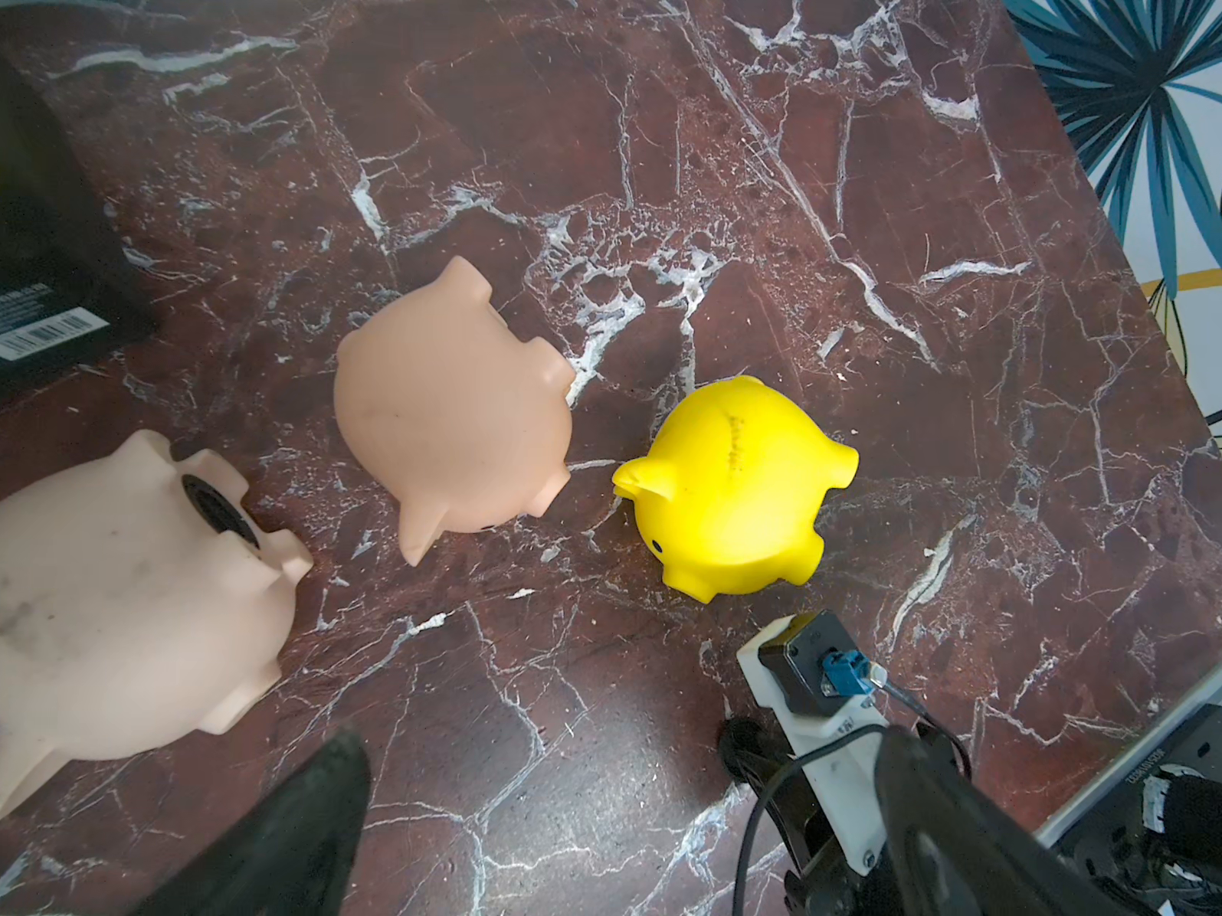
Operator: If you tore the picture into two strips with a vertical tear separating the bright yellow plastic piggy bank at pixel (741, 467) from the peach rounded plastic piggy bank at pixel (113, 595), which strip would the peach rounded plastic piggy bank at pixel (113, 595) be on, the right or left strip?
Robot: Left
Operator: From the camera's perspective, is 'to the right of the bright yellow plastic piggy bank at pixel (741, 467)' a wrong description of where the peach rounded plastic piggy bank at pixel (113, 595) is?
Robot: Yes
